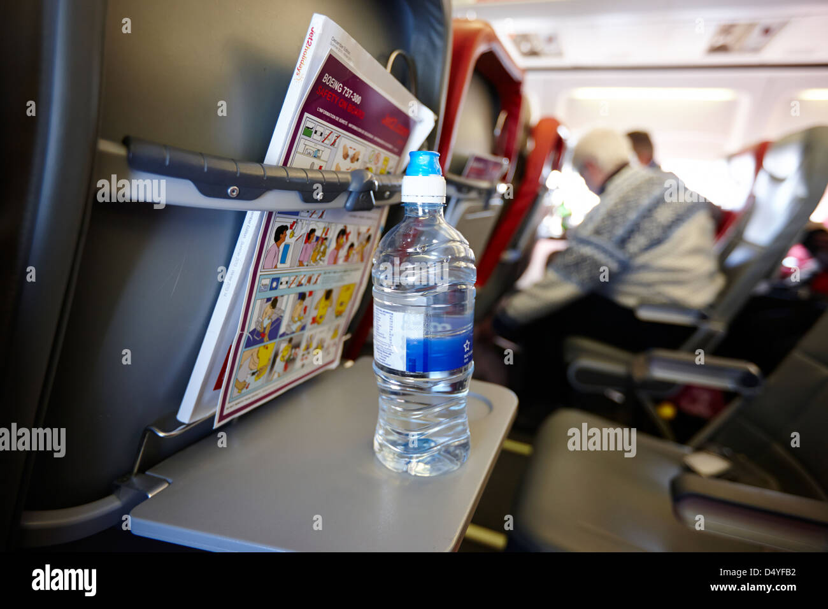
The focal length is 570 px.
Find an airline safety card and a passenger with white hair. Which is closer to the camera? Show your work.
Airline safety card: at (317, 240), depth ≈ 44.4 cm
Passenger with white hair: at (618, 260), depth ≈ 128.6 cm
Comparison: 44.4 < 128.6
Answer: airline safety card
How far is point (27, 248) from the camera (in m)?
0.290
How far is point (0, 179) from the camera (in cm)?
29.4
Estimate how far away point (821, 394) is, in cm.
72.7
